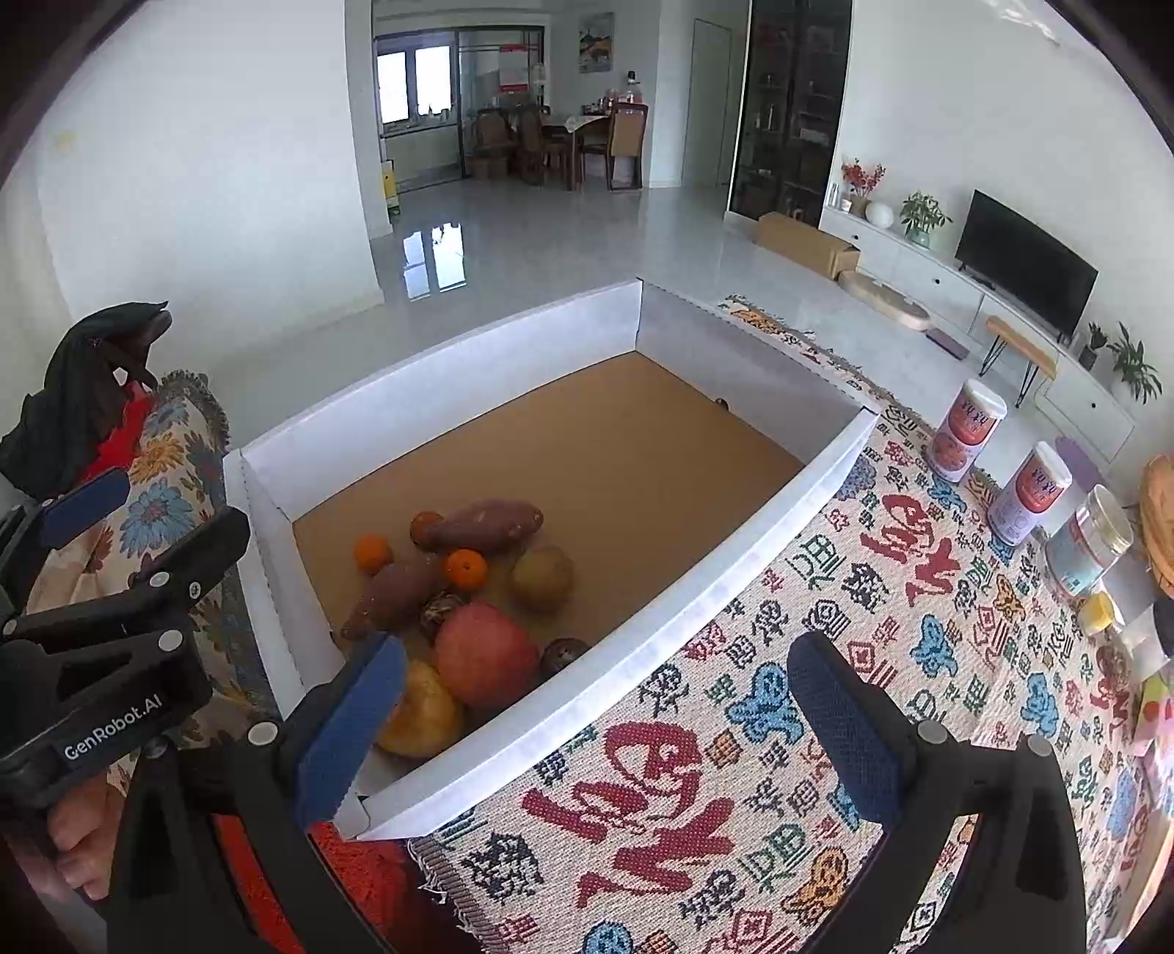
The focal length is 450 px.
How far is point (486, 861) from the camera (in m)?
0.211
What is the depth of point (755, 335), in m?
0.406
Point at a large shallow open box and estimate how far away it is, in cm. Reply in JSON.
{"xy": [704, 588], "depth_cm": 23.3}
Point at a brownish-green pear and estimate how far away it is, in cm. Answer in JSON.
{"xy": [543, 576], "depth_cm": 29.9}
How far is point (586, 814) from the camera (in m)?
0.236
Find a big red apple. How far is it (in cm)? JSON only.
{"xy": [485, 656], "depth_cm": 24.1}
